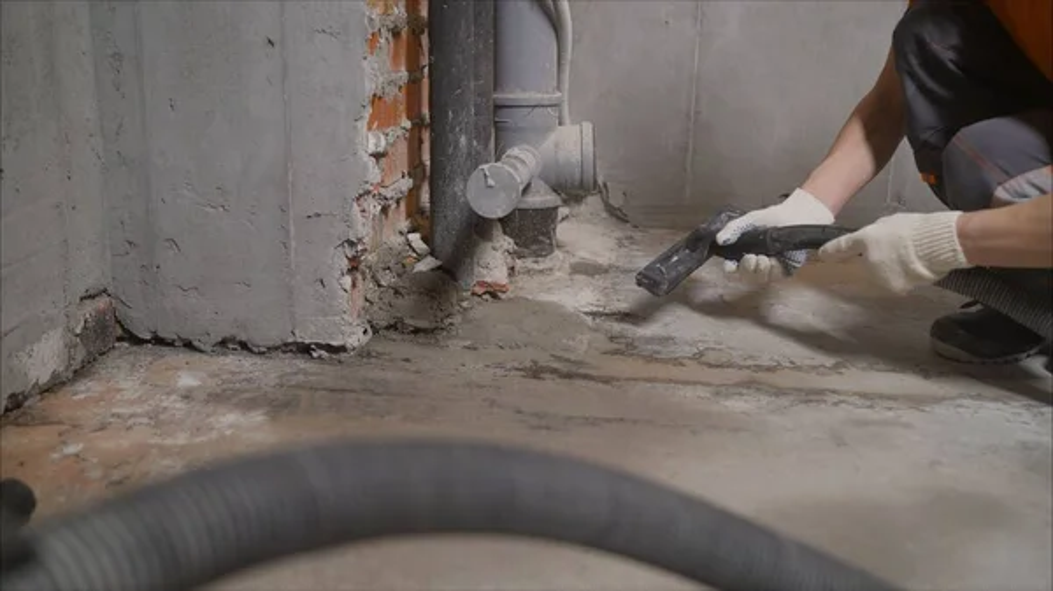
> Please check if the pipe coupling near x=502, y=181's width goes beyond 0.1 m. Return a boolean.
false
> What width must the gripper clear to close on the black vacuum handle? Use a full sentence.
From the image, the width of the black vacuum handle is estimated at 0.03 m.
> Does the white knit glove near x=902, y=249 surpass 0.063 m in width? Return a boolean.
true
> distance from the pipe coupling near x=502, y=181 to the black vacuum handle near x=780, y=241? Use a full sentence.
The straight-line distance between the pipe coupling near x=502, y=181 and the black vacuum handle near x=780, y=241 is 0.40 m.
> What's the camera's distance to the black shoe? Use a full sentence.
Seen from the camera, the black shoe lies at a depth of 2.11 m.
